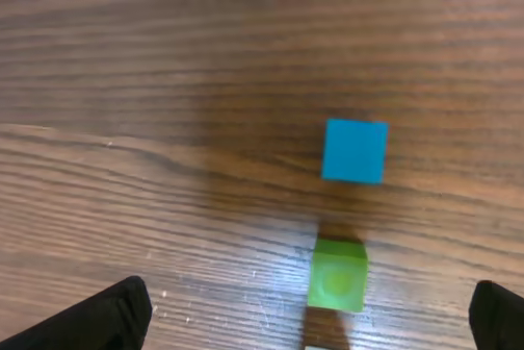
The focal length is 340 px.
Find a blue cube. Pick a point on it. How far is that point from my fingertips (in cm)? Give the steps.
Where the fingertips would meet: pixel (308, 295), depth ~ 9.9 cm
Blue cube: pixel (356, 139), depth ~ 15.2 cm
Forward = object depth - fingertip depth = 15.2 - 9.9 = 5.3 cm
Right of the fingertips ~ 2.1 cm
Down from the fingertips ~ -5.4 cm
Distance = sqrt(forward**2 + right**2 + down**2) = sqrt(5.3**2 + 2.1**2 + (-5.4)**2) = 7.9 cm
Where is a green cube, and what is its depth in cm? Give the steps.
Pixel: (340, 265)
Edge pixels: (334, 308), (342, 242)
Size in pixels = sqrt((342 - 334)**2 + (308 - 242)**2) = 66 px
Actual size ~ 3.3 cm
Depth = focal length * actual size / size in pixels = 340 * 3.3 / 66 = 17.0 cm
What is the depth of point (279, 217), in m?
0.187
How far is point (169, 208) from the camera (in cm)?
19.1
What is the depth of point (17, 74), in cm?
19.3
